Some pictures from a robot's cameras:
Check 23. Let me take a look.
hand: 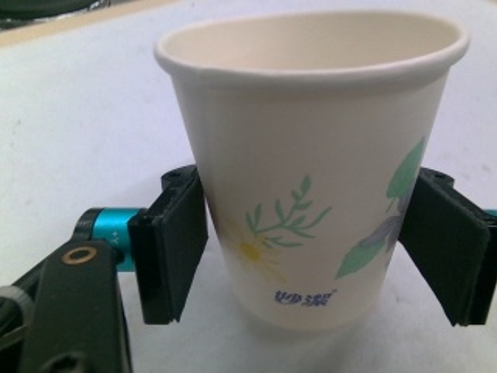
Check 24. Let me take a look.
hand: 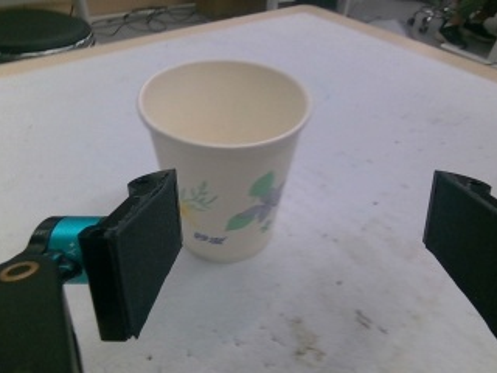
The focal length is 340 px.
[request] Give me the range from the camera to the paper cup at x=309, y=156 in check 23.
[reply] 6.0 centimetres.
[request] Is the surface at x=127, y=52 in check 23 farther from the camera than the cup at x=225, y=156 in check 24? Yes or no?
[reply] Yes.
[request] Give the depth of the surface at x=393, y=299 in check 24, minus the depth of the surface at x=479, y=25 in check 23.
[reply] -14.0 centimetres.
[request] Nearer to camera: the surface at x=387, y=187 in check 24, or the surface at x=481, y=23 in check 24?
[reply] The surface at x=387, y=187 in check 24.
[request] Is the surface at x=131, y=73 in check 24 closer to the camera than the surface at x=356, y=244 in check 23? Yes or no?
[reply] No.
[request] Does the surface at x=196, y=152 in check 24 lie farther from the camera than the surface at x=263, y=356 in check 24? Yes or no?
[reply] No.
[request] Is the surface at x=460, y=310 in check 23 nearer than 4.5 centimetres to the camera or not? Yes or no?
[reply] No.
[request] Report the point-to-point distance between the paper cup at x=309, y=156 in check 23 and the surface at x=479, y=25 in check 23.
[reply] 35.6 centimetres.
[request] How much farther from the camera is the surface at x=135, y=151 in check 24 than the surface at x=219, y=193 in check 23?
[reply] 16.5 centimetres.
